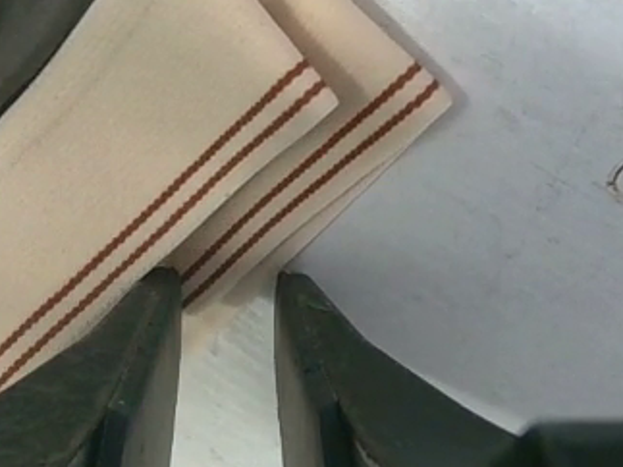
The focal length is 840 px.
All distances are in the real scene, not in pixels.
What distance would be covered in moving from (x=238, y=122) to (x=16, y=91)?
0.044m

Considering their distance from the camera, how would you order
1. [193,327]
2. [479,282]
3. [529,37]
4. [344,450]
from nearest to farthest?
[344,450] < [529,37] < [479,282] < [193,327]

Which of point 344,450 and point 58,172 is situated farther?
point 58,172

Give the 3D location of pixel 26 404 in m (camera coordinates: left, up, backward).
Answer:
(0.029, -0.018, -0.085)

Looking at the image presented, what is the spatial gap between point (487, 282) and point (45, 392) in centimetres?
7.2

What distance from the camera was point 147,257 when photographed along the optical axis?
0.465 feet

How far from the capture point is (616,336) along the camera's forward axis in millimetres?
130

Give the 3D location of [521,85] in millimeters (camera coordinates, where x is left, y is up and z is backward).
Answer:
(-28, 20, -115)

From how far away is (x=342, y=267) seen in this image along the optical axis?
0.475 feet

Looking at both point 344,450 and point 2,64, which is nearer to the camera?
point 344,450

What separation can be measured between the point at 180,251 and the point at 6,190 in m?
0.035

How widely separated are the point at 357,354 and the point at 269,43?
0.146 ft

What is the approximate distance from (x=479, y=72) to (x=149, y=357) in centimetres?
5.9

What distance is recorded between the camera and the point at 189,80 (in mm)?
124

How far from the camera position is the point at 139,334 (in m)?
0.108

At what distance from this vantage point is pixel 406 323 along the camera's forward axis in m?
0.145

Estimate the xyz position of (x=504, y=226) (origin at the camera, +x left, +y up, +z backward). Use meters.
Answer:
(-0.028, 0.001, -0.128)

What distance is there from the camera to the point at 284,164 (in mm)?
130

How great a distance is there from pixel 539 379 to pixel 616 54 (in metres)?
0.056

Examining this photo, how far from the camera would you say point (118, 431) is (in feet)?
0.261

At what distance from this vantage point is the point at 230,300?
0.510 ft

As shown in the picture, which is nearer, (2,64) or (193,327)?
(2,64)

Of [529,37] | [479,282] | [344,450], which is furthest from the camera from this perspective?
[479,282]
